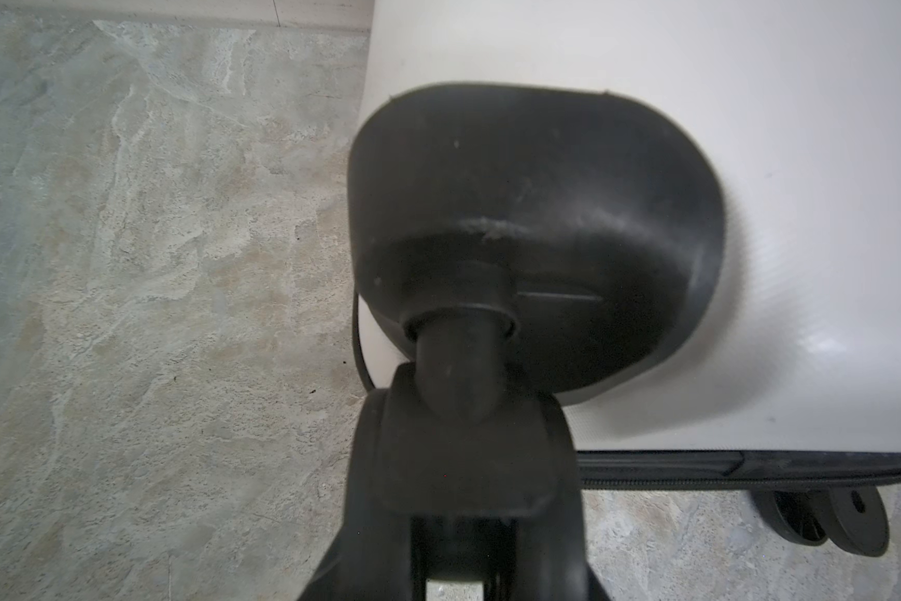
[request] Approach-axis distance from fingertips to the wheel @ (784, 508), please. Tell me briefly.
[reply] 9.8 centimetres forward.
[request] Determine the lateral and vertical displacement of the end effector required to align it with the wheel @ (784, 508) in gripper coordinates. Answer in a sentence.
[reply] The gripper should go 24.2 centimetres to the right and 14.2 centimetres down.
